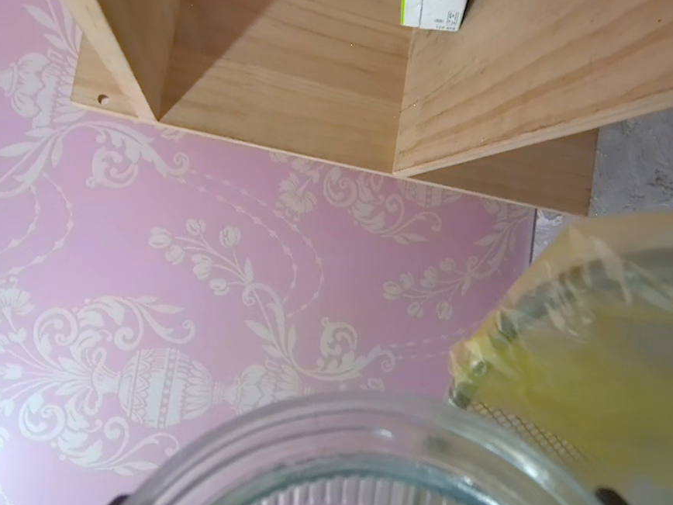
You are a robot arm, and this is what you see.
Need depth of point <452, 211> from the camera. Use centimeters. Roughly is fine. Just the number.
68
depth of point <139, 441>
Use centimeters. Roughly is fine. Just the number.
59
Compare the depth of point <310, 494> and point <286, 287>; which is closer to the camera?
point <310, 494>
